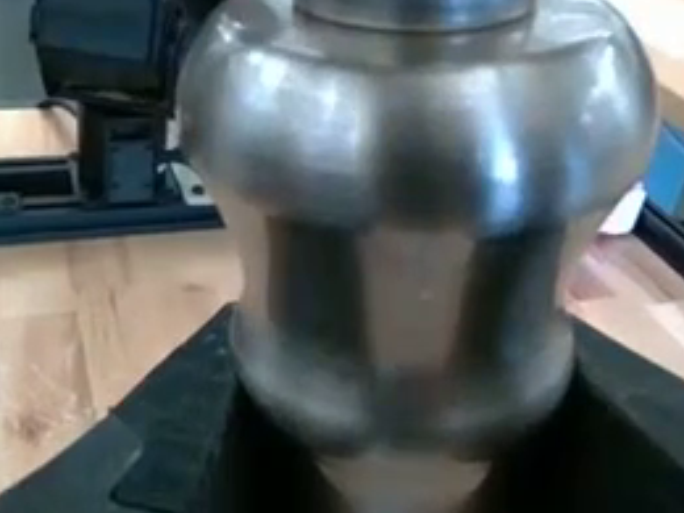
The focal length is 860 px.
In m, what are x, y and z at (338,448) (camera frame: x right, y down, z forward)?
(0.000, 0.017, 0.079)

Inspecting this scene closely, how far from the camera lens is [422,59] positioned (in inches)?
2.58

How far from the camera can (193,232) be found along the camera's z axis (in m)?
0.552

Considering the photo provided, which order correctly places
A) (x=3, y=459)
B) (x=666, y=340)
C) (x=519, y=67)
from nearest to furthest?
1. (x=519, y=67)
2. (x=3, y=459)
3. (x=666, y=340)

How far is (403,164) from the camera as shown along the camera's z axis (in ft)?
0.212

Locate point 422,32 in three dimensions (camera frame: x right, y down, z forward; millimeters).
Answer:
(6, -18, 67)

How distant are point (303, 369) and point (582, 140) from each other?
0.103 ft

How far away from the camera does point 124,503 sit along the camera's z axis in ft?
0.192

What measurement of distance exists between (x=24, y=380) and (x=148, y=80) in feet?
0.581

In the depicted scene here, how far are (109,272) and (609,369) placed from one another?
0.454 metres

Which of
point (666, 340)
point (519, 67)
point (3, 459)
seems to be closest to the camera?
point (519, 67)

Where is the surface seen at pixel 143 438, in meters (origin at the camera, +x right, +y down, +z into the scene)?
(-0.016, 0.014, 0.068)

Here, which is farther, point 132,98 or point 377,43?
point 132,98

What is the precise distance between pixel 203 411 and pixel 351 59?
0.105ft

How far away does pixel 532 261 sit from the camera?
71mm

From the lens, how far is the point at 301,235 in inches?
2.75

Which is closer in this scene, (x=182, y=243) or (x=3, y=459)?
(x=3, y=459)

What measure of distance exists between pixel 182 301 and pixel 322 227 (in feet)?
1.441

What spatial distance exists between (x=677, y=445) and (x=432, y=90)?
35 mm

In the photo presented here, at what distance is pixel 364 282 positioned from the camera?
2.79 inches

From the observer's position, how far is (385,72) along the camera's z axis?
0.214 ft

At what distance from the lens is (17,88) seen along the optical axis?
222.1 centimetres

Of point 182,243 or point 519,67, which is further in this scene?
point 182,243
